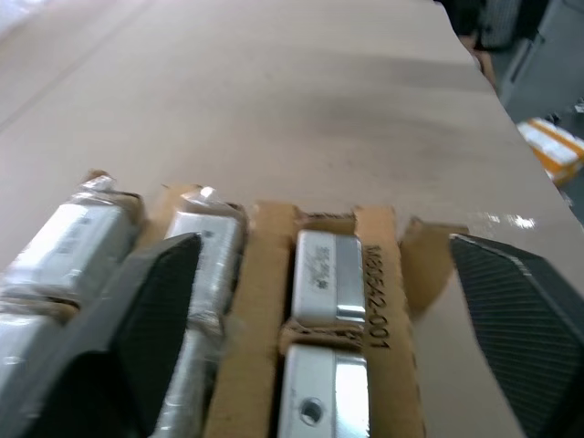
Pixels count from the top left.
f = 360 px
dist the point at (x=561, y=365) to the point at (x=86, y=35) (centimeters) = 44.3
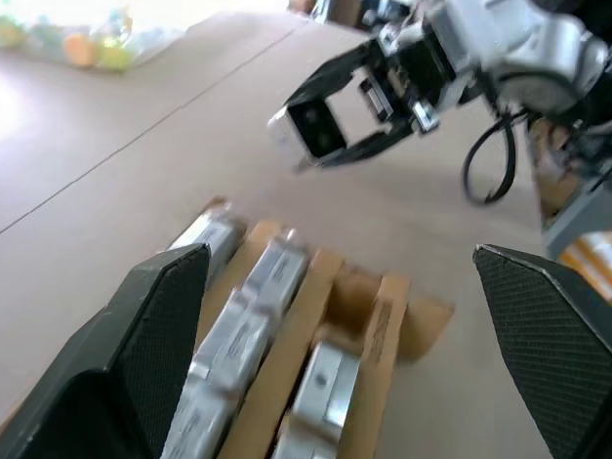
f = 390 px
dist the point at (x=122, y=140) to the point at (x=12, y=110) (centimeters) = 9.8
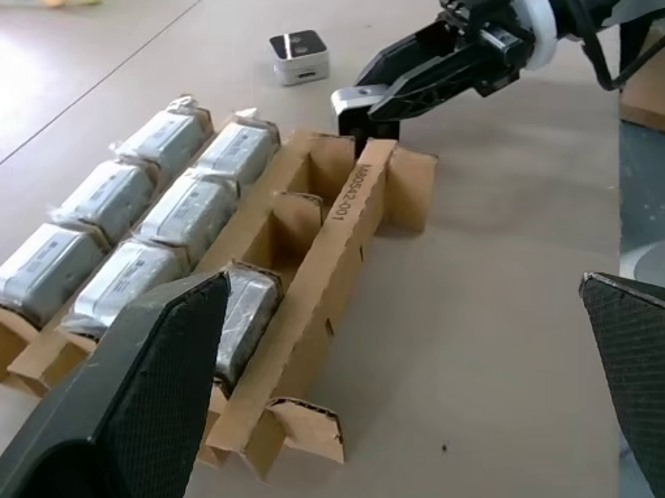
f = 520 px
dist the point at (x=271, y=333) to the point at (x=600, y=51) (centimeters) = 24.9
